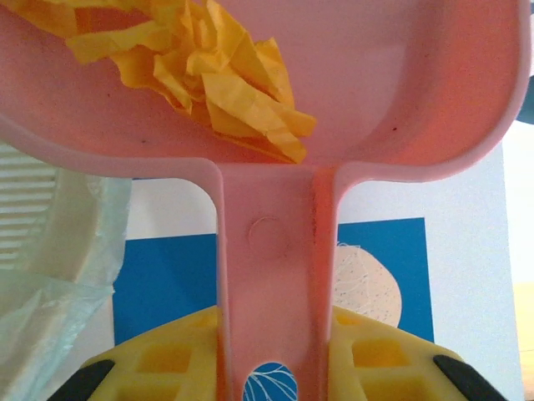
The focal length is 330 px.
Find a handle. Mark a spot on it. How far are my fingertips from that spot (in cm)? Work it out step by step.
Where the fingertips would meet: pixel (272, 322), depth ≈ 9.4 cm
Handle: pixel (277, 210), depth ≈ 7.2 cm
Ahead = object depth - fingertip depth = 7.2 - 9.4 = -2.2 cm
Right of the fingertips ≈ 0.1 cm
Down from the fingertips ≈ -3.2 cm
Straight-line distance = sqrt(ahead^2 + right^2 + down^2) = sqrt((-2.2)^2 + 0.1^2 + (-3.2)^2) = 3.9 cm
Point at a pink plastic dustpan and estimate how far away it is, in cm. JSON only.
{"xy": [412, 85], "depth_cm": 11.4}
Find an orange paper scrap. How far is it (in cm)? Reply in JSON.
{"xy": [192, 54], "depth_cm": 9.1}
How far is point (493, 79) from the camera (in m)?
0.093
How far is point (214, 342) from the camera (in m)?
0.073
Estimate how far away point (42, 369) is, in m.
0.095
